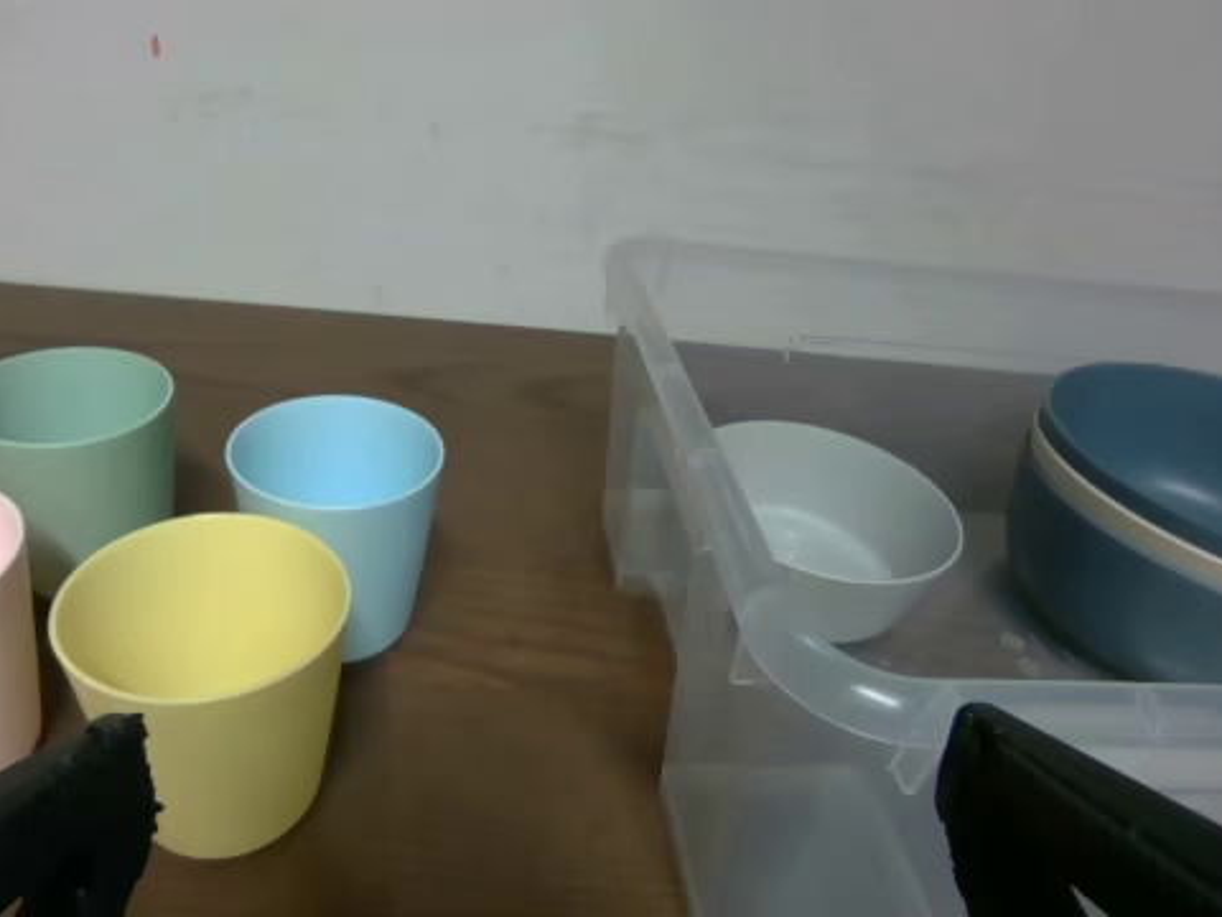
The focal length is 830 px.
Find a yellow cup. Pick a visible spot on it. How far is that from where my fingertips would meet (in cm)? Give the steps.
Where the fingertips would meet: at (521, 753), depth ≈ 9.5 cm
Yellow cup: at (199, 615), depth ≈ 26.8 cm
Forward = object depth − fingertip depth = 26.8 − 9.5 = 17.3 cm
Right of the fingertips ≈ -10.6 cm
Down from the fingertips ≈ 1.6 cm
Distance = √(forward² + right² + down²) = √(17.3² + (-10.6)² + 1.6²) = 20.4 cm
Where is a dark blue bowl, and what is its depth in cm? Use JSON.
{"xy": [1213, 449], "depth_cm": 39.9}
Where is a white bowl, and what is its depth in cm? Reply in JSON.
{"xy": [856, 518], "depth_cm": 38.4}
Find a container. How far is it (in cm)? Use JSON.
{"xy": [899, 355], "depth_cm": 40.2}
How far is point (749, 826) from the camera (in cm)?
21.6
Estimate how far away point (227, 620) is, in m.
0.272
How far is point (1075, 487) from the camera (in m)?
0.332
